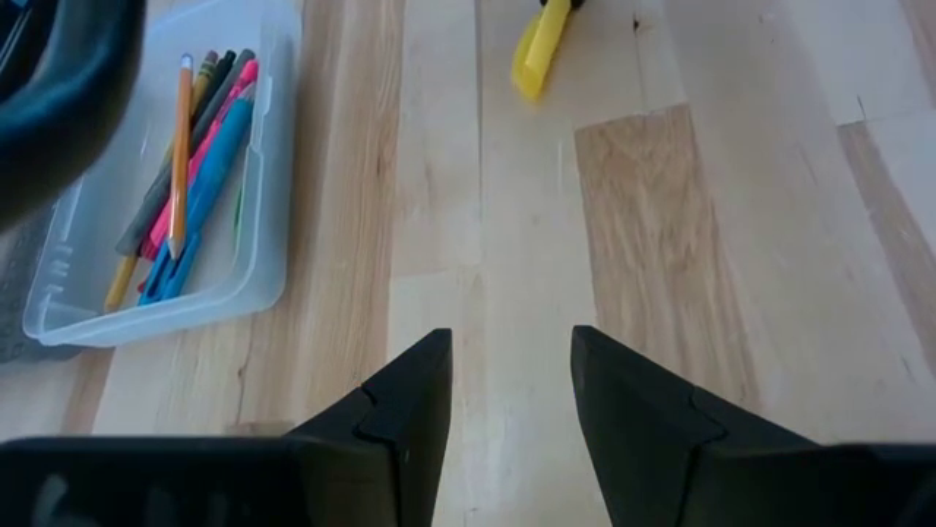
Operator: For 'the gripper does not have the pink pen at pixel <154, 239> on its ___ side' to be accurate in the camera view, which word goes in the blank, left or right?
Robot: Right.
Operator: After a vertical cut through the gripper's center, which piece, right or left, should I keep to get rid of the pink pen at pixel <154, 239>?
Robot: Right.
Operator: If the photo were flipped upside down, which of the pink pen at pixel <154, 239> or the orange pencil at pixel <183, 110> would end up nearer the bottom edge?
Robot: The orange pencil.
